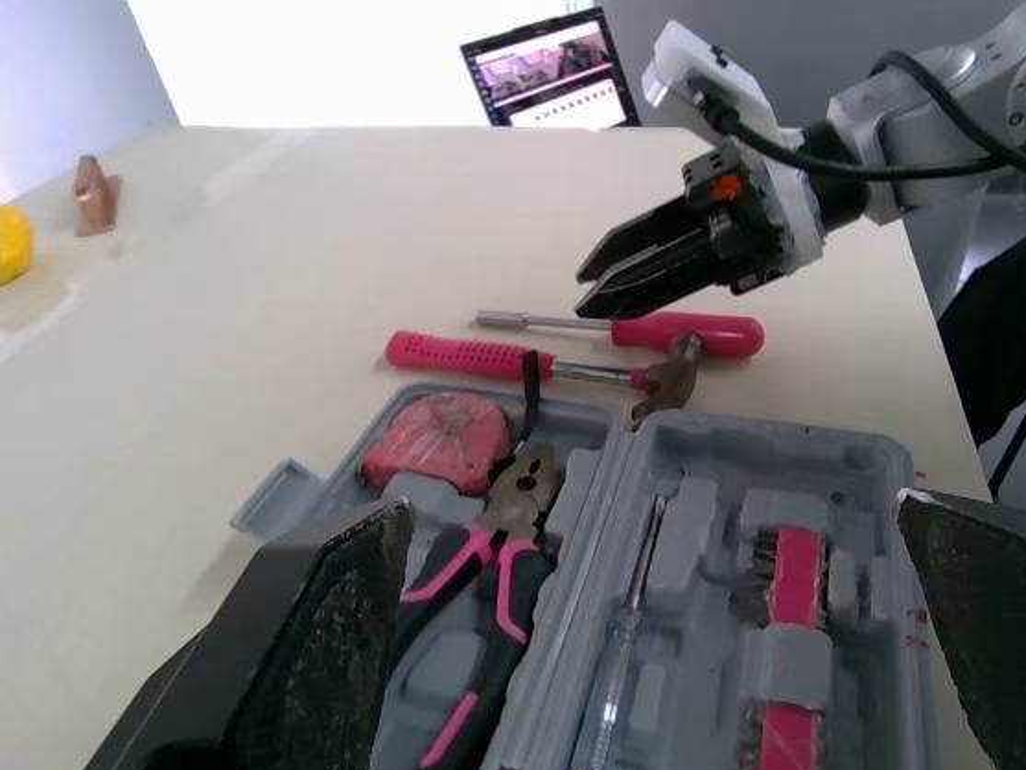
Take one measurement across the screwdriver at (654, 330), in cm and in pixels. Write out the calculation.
Physical size ≈ 17.3 cm
Endpoints: (476, 317), (762, 339)
Size in pixels = √((762 − 476)² + (339 − 317)²) = 287 px
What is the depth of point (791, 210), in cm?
30.5
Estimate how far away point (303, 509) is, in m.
0.313
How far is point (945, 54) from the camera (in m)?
0.291
